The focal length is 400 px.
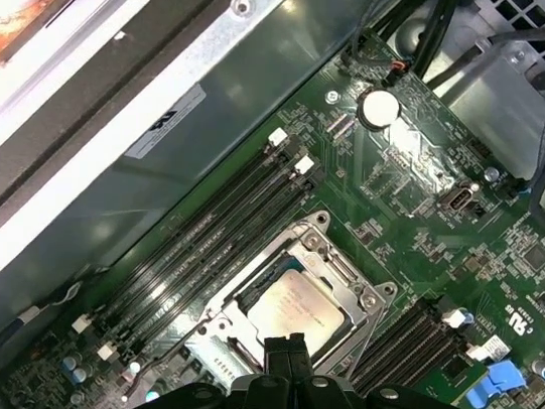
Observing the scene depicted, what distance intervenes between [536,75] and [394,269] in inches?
5.73

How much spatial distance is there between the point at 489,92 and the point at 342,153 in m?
0.100

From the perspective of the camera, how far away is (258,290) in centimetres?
22.6

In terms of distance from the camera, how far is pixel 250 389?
0.355ft

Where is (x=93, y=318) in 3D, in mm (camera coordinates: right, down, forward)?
(-99, 63, 218)

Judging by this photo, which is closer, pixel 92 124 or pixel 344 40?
pixel 92 124

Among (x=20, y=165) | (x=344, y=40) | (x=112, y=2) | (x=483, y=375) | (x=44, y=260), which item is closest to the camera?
(x=20, y=165)

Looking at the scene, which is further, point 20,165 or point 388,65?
point 388,65

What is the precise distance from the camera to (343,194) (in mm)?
229

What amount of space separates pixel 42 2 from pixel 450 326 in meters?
0.310

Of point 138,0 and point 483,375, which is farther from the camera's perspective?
point 138,0

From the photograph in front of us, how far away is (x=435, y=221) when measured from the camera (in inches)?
9.02

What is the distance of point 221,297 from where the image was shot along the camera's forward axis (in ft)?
0.750

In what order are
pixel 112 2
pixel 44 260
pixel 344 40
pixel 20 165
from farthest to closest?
pixel 112 2 > pixel 344 40 > pixel 44 260 > pixel 20 165

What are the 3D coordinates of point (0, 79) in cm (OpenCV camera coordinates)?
(-17.6, -8.1, 25.0)

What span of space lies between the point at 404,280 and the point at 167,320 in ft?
0.450

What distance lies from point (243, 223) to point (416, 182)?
0.101 m

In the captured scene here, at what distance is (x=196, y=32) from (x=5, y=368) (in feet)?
0.790

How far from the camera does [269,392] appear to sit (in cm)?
10.5

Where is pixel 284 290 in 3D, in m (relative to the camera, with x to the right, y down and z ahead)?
(0.007, 0.047, 0.221)

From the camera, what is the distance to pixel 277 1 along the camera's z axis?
0.079 m

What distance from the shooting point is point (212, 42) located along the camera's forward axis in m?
0.079

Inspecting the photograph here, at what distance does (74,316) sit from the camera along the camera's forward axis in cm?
23.0
